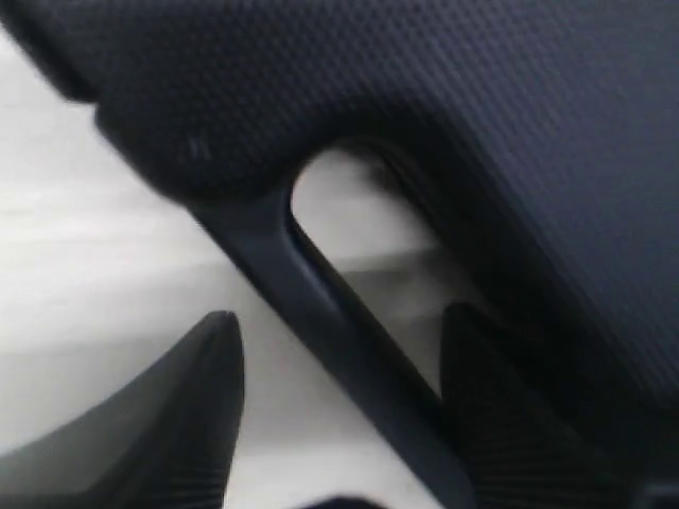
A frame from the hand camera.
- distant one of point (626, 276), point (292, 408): point (292, 408)
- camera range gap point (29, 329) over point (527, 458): 0.062 m
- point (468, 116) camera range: 0.082 m
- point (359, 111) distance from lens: 0.082 m
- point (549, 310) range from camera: 0.091 m
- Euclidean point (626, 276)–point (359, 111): 0.051 m
